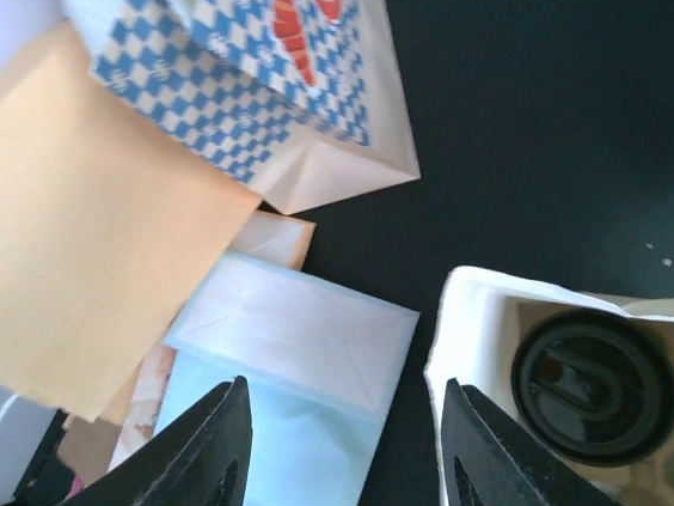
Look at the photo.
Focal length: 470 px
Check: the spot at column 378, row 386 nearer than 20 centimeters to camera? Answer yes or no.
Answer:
no
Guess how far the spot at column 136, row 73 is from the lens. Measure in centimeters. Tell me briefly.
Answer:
Looking through the camera, the spot at column 136, row 73 is about 28.0 centimeters away.
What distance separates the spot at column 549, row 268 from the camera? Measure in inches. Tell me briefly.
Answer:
The estimated depth of the spot at column 549, row 268 from the camera is 15.6 inches.
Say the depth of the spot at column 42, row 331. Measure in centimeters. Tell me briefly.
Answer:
The z-distance from the camera to the spot at column 42, row 331 is 36.2 centimeters.
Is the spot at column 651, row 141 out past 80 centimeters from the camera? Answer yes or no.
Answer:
no
